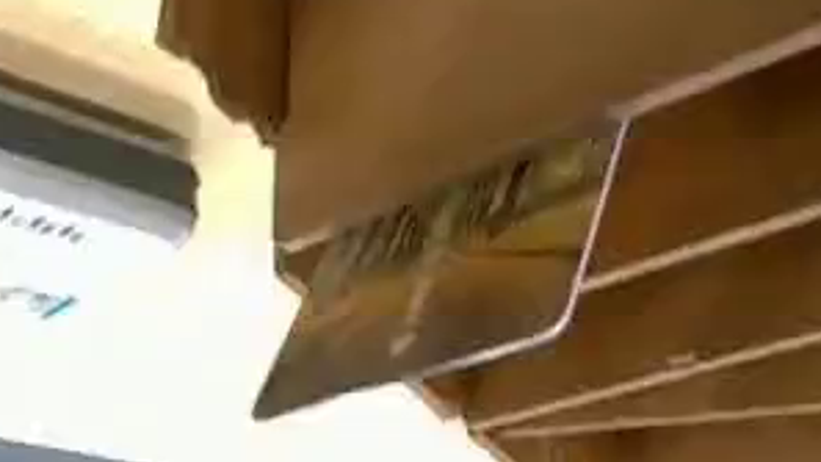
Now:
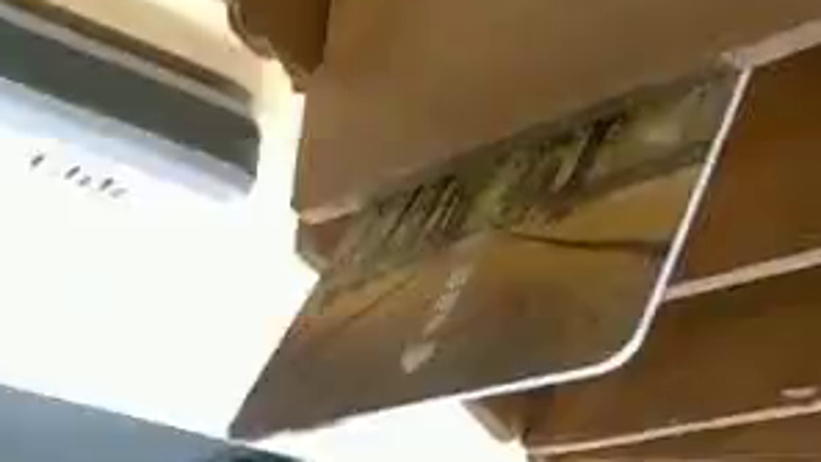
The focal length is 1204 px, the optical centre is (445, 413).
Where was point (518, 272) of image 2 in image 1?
[469, 277]
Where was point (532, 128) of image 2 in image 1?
[468, 169]
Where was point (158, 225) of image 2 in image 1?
[112, 262]
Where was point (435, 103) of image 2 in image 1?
[387, 153]
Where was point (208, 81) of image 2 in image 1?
[151, 133]
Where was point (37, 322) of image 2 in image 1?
out of view
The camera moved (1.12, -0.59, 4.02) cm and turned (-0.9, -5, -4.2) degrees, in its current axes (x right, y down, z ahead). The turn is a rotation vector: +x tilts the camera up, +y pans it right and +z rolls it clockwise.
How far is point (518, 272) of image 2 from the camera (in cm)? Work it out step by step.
In image 1: (469, 277)
Lens distortion: small
With the camera's turn undone = (469, 277) rotated by (0.9, 5, 4.2) degrees = (585, 263)
Disparity in x = 585 - 518 = 67 px
Pixels from centre = 585 - 445 = 140 px
Depth = (focal length * move right - pixels from centre * move ahead) / disparity = (1204 * 1.12 - 140 * 4.02) / 67 = (1348.48 - 562.8) / 67 = 785.68 / 67 = 11.7 cm
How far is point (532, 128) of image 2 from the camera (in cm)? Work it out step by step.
In image 1: (468, 169)
Lens distortion: small
With the camera's turn undone = (468, 169) rotated by (0.9, 5, 4.2) degrees = (592, 154)
Disparity in x = 592 - 532 = 60 px
Pixels from centre = 592 - 445 = 147 px
Depth = (focal length * move right - pixels from centre * move ahead) / disparity = (1204 * 1.12 - 147 * 4.02) / 60 = (1348.48 - 590.94) / 60 = 757.54 / 60 = 12.6 cm
